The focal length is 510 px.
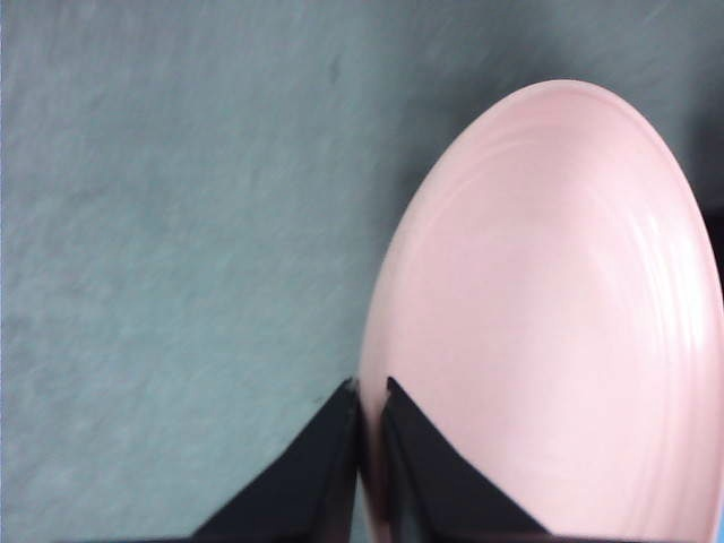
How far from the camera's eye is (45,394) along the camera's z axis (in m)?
0.392

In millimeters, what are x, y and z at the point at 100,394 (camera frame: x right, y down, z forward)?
(-204, 92, 389)

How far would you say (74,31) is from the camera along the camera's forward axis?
438 millimetres

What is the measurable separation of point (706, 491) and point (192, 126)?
40.8 centimetres

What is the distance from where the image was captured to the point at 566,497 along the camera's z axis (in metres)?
0.195

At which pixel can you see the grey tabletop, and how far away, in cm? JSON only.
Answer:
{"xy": [170, 250], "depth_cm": 40.1}

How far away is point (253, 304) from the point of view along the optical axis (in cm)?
39.0

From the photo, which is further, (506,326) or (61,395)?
(61,395)

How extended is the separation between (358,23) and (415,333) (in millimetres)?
337

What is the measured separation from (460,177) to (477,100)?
10.08 inches

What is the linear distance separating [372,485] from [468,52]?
0.376 metres

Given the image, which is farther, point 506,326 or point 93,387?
point 93,387

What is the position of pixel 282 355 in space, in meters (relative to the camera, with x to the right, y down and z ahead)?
(-0.066, 0.062, 0.382)

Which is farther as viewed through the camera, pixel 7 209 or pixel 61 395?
pixel 7 209

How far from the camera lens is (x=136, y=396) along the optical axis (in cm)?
38.6

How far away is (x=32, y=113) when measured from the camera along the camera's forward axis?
0.430 meters

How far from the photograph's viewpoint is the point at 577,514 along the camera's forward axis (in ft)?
0.648

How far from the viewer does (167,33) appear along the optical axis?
42.9 cm
